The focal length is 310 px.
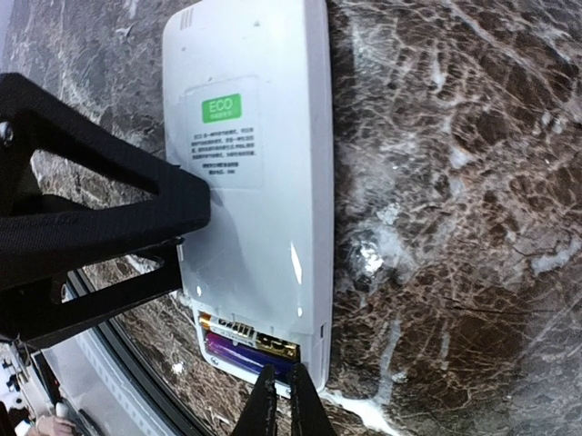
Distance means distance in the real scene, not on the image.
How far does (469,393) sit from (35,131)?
0.155 meters

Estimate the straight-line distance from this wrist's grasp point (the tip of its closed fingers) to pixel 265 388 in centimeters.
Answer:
1.9

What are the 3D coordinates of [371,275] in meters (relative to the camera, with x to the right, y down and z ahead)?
(0.026, 0.017, 0.088)

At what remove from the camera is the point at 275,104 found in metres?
0.074

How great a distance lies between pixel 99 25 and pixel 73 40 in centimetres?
4.7

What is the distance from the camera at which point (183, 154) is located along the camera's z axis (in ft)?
0.308

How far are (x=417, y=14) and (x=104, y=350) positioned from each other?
299mm

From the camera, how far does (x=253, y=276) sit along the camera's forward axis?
0.091 meters

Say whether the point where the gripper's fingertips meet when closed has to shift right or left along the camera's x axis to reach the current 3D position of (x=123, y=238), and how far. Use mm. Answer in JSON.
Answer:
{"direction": "left", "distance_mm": 39}

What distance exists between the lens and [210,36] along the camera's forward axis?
7.8cm

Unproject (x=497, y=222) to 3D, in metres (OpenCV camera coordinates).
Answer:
(0.055, 0.001, 0.066)

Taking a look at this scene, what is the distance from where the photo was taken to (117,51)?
13.4 cm

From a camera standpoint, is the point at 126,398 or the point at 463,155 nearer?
the point at 463,155

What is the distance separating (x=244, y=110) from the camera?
0.079 metres

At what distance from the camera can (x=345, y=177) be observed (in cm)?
8.7

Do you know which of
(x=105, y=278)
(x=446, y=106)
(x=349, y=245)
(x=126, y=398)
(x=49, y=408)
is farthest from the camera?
(x=49, y=408)

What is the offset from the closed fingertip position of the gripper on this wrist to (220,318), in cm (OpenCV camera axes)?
(-2.2, -1.7, 1.1)

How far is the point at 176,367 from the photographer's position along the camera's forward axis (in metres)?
0.162

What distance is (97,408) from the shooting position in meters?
0.318

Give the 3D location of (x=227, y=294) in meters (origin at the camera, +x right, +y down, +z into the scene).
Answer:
(-0.018, 0.025, 0.098)

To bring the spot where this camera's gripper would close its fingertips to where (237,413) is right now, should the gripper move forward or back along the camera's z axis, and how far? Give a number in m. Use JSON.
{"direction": "forward", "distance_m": 0.048}

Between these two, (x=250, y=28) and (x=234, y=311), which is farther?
(x=234, y=311)

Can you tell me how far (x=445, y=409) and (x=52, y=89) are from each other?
1.056 feet

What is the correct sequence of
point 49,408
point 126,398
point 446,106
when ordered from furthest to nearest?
point 49,408, point 126,398, point 446,106

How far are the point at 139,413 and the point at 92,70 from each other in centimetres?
27.0

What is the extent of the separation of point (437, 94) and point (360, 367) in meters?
0.088
